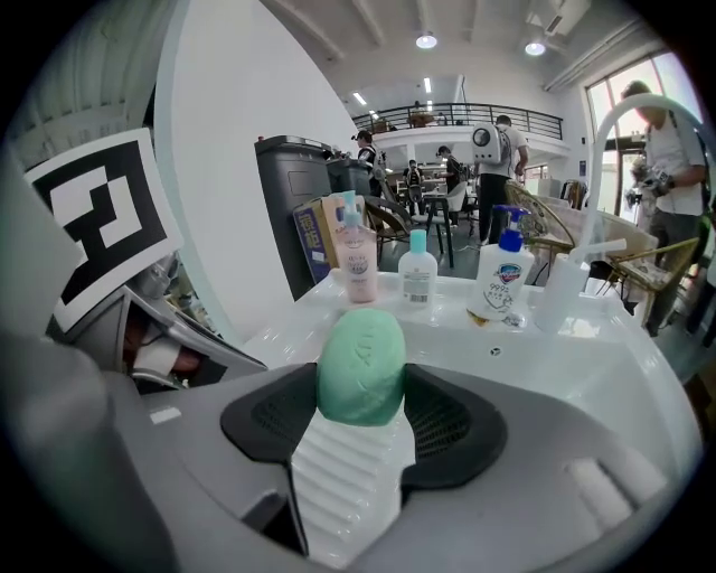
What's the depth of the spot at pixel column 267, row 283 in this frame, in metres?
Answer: 0.519
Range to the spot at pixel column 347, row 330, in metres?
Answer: 0.106
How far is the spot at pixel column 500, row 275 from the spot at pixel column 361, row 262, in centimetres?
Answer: 21.3
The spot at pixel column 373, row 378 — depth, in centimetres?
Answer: 8.7
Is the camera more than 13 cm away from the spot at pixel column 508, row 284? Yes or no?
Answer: yes
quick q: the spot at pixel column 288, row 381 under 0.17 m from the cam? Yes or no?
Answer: yes
